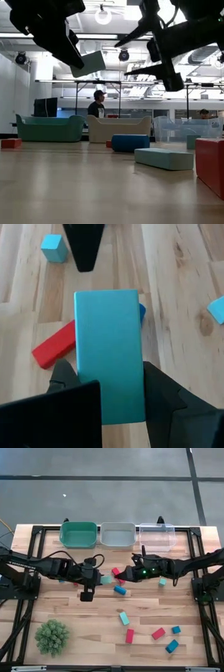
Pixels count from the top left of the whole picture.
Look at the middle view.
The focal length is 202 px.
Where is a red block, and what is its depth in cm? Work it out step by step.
Position in the image: (56, 345)
Edges: (51, 336), (65, 355)
Span in the image = √((65 − 51)² + (355 − 336)²) = 24 px
True span ≈ 3.2 cm
Distance = focal length × true span ÷ span in the image = 202 × 3.2 ÷ 24 = 26.9 cm
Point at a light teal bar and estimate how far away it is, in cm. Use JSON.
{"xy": [107, 354], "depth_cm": 9.4}
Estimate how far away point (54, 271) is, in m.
0.329
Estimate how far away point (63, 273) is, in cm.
32.4
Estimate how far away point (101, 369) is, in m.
0.093
